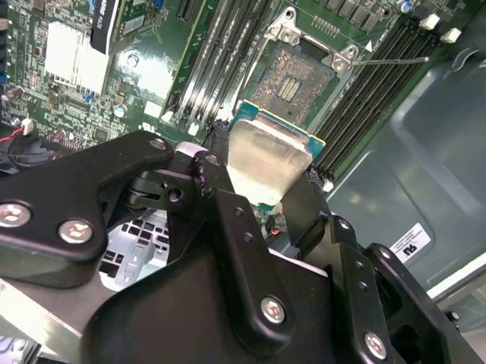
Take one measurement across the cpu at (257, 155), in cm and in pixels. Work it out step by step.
Actual size ≈ 4.0 cm
Endpoints: (228, 140), (298, 177)
Size in pixels = √((298 - 228)² + (177 - 140)²) = 79 px
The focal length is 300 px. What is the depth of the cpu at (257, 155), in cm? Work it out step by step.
Distance from the camera = focal length × actual size / size in pixels = 300 × 4.0 / 79 = 15.2 cm
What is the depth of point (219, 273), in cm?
7.2
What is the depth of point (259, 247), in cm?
7.7
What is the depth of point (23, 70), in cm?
24.0
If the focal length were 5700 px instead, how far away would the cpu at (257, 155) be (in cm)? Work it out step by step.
Distance from the camera = focal length × actual size / size in pixels = 5700 × 4.0 / 79 = 288.6 cm
